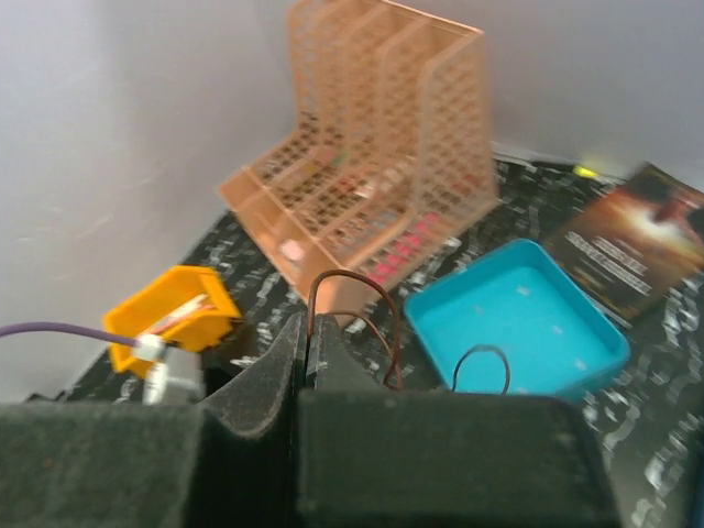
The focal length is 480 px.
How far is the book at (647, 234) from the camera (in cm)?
62.1
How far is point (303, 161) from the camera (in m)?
0.850
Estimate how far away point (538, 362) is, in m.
0.556
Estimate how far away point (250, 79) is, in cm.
90.5
